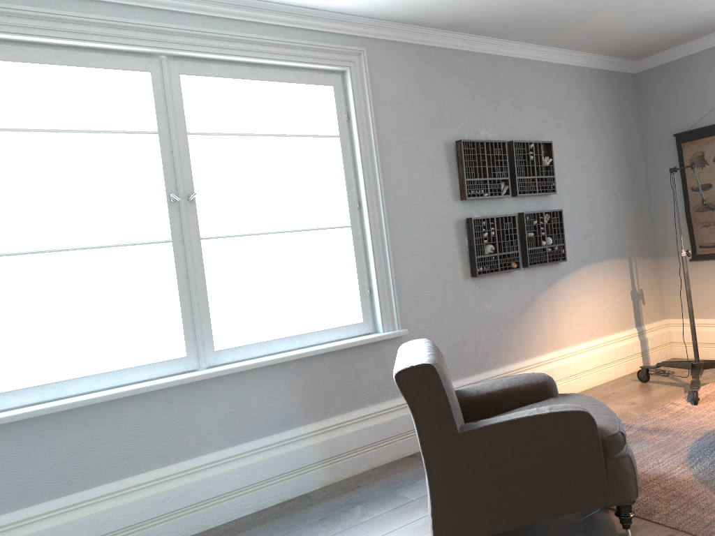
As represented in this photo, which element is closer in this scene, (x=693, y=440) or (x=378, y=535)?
(x=378, y=535)

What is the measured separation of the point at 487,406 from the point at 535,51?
3080mm

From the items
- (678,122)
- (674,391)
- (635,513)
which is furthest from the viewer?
(678,122)

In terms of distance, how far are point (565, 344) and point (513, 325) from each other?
62 cm

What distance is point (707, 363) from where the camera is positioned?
14.6ft

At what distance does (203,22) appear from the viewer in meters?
3.32

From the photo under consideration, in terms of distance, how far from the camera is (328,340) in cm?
367

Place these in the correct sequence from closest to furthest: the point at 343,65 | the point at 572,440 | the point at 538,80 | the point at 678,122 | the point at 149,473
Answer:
1. the point at 572,440
2. the point at 149,473
3. the point at 343,65
4. the point at 538,80
5. the point at 678,122

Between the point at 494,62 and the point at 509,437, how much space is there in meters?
3.14

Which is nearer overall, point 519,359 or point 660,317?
point 519,359

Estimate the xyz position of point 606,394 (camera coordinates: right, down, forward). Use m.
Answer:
(1.89, 0.99, 4.69)

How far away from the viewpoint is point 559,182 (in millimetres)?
4985

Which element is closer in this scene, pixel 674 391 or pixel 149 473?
pixel 149 473

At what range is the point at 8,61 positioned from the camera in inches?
110

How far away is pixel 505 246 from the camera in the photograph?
4.47 m

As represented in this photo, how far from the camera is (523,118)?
4.78 m

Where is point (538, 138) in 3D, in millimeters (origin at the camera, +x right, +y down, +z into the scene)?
(1426, -988, 4872)

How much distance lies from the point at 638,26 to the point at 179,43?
11.3ft

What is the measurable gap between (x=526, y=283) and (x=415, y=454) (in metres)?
1.60

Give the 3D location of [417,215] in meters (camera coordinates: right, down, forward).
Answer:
(0.40, -0.32, 4.09)

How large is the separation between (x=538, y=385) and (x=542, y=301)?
1808 mm

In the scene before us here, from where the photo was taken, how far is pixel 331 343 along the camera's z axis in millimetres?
3629

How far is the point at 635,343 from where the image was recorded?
536 cm
